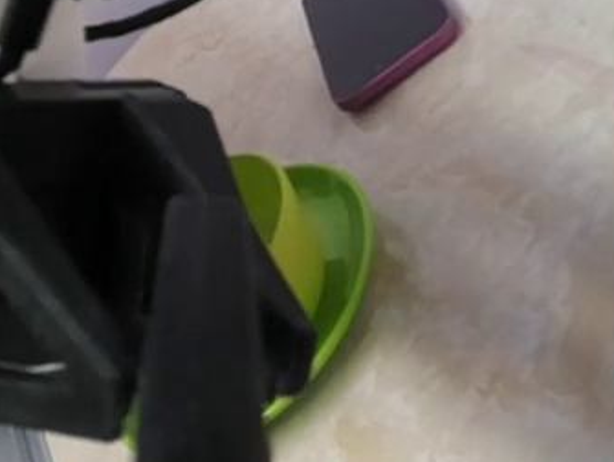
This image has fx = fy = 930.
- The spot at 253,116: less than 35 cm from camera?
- nope
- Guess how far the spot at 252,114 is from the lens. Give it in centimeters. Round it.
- Maybe 53 cm.
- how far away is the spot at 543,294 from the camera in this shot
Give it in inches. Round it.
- 12 in from the camera.
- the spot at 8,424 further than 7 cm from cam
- yep
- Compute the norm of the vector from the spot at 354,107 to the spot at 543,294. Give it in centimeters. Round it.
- Roughly 17 cm in a straight line.
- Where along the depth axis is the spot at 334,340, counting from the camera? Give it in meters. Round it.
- Roughly 0.34 m.
